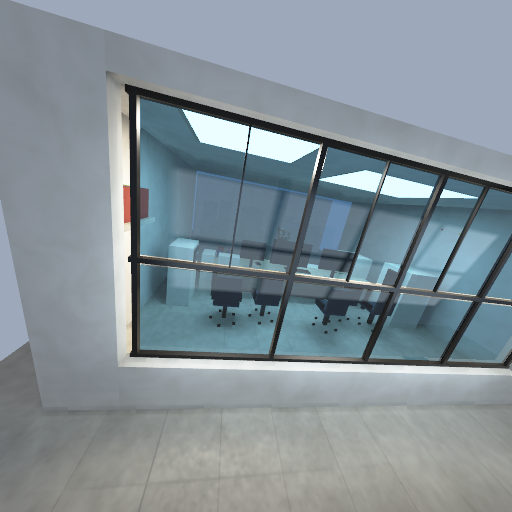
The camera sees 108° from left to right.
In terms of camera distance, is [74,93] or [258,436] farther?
[258,436]

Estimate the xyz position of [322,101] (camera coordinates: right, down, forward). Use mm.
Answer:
(492, -1142, 1373)

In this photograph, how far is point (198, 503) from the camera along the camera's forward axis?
150.3 centimetres

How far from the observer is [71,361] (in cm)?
175.6

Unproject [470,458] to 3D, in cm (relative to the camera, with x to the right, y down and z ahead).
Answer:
(250.3, 236.3, 216.6)

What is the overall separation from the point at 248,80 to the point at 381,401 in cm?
389.8

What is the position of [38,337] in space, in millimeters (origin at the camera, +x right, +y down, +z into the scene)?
(-1923, 721, 1642)

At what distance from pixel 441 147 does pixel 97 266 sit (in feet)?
10.060

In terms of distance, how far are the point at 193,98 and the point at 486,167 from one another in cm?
260.6

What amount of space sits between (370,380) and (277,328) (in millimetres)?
1497

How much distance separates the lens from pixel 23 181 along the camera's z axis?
1285mm

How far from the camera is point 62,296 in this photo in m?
1.560

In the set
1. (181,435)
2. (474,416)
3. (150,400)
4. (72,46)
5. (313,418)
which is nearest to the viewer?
(72,46)

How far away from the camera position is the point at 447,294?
228.0cm

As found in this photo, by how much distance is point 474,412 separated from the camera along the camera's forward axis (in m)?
2.759

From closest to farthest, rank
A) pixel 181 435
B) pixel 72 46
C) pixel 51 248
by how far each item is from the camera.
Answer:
pixel 72 46, pixel 51 248, pixel 181 435

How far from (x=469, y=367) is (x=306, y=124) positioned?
4.122 m

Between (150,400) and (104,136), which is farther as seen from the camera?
(150,400)

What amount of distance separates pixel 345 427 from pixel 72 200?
11.740 ft

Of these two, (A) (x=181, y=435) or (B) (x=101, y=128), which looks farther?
(A) (x=181, y=435)

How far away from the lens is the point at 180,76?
48.16 inches

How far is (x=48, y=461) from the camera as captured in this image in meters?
1.572

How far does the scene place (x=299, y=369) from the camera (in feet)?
7.214
